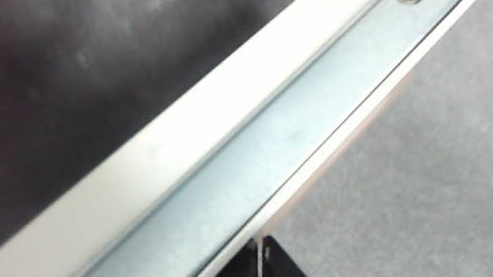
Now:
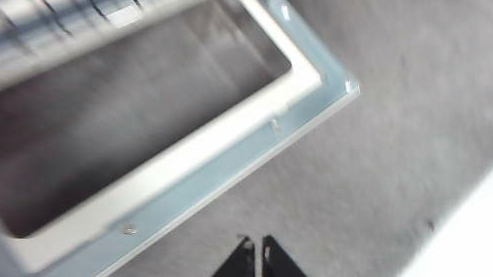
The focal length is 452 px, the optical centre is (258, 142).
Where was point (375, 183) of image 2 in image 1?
[489, 152]
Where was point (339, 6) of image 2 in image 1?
out of view
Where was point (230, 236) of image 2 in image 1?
hidden
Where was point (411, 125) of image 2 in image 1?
out of view
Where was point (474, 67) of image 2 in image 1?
out of view
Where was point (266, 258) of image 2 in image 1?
on the gripper
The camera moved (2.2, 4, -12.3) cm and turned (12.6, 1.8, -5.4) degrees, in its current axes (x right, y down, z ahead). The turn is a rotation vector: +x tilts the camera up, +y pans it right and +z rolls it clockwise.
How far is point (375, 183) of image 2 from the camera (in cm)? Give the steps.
Match in image 1: (489, 152)
Lens distortion: small
Corrected for the turn = (489, 152) rotated by (-12.6, -1.8, 5.4) degrees = (472, 274)
Shift in x = 472 - 375 = 97 px
Pixels from centre = 472 - 258 = 214 px
Depth = (focal length * move right - pixels from centre * move ahead) / shift = (452 * 2.2 - 214 * (-12.3)) / 97 = (994.4 - (-2632.2)) / 97 = 3626.6 / 97 = 37.4 cm
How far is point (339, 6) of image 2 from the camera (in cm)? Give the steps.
Match in image 1: out of view, so can't triangulate
Depth: about 45.1 cm
